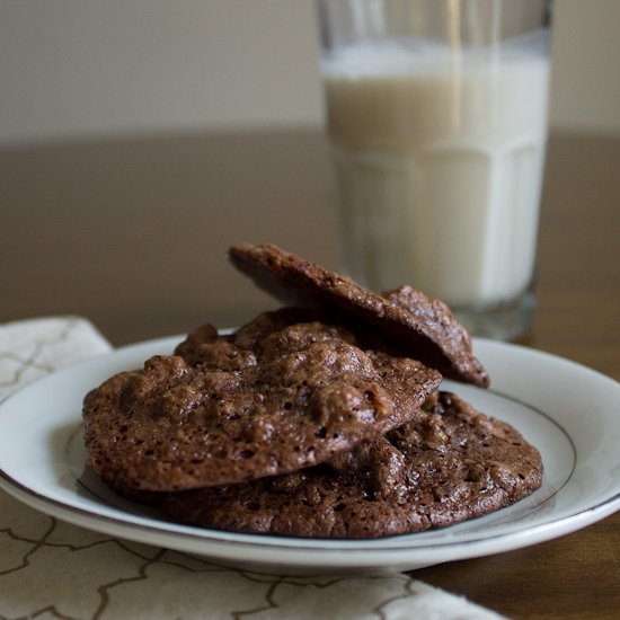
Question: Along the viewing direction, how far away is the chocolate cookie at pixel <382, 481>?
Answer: 29.6 cm

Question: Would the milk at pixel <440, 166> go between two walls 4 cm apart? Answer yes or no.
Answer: no

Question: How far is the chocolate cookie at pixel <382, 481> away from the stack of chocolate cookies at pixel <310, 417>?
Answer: 2.2 cm

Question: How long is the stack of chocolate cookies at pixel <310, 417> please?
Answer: 9.6 cm

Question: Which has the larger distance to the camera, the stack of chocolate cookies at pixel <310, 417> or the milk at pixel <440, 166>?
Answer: the milk

